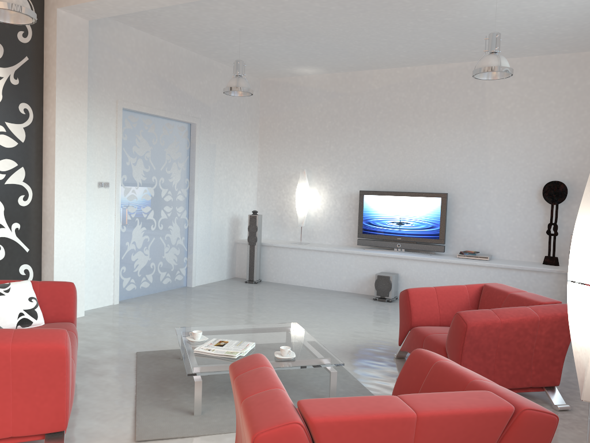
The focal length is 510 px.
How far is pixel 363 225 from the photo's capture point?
8.07 m

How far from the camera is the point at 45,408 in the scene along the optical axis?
2.76 metres

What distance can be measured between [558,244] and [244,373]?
610 cm

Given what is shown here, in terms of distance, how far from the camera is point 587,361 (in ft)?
8.97

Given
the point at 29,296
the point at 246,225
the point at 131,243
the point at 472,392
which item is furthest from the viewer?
the point at 246,225

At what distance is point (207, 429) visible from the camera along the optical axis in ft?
10.4

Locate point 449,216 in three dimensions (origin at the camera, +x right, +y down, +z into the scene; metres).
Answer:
(2.33, -0.08, 7.69)

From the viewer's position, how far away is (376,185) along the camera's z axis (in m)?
8.21

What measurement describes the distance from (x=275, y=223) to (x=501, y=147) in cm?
391

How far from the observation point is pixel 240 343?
3896 millimetres

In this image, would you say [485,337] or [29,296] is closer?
[485,337]

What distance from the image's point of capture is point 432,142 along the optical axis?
306 inches

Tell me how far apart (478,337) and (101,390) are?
272 centimetres

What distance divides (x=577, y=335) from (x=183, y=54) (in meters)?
6.28

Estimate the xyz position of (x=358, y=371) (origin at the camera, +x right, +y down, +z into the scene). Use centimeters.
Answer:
(54, 127, 432)

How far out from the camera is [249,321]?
5851 mm

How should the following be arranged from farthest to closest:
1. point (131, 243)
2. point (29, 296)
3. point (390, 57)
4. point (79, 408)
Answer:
1. point (390, 57)
2. point (131, 243)
3. point (29, 296)
4. point (79, 408)

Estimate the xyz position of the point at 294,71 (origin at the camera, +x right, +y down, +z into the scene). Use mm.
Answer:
(-14, -2486, 8462)

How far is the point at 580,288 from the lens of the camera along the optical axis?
2766 millimetres

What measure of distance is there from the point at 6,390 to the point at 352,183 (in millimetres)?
6417

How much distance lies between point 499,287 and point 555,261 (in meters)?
2.90

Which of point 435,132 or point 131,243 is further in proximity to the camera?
point 435,132
